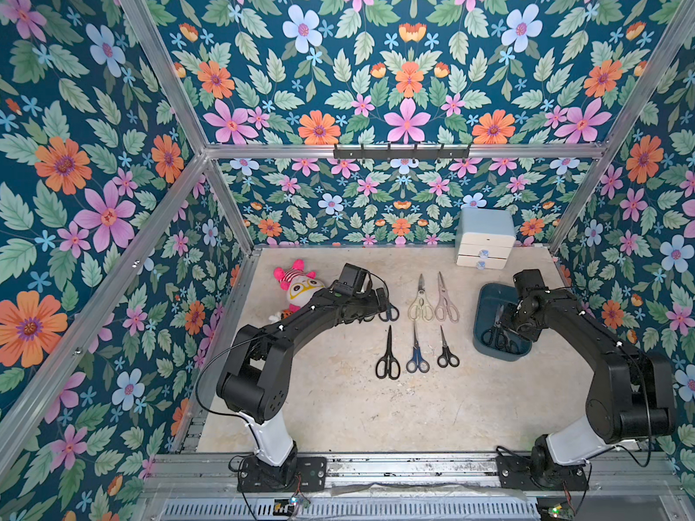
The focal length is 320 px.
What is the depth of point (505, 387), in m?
0.891
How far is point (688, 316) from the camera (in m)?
0.725
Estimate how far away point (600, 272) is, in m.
1.010
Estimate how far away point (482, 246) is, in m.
1.101
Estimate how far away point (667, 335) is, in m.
0.780
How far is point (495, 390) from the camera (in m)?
0.885
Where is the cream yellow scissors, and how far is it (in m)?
(421, 307), 1.046 m
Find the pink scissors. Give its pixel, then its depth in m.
(445, 309), 1.052 m
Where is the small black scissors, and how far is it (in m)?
(446, 358), 0.937 m
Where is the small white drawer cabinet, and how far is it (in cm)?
(484, 237), 106.0 cm
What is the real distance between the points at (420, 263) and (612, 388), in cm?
78.4
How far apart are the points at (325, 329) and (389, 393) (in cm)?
34.7
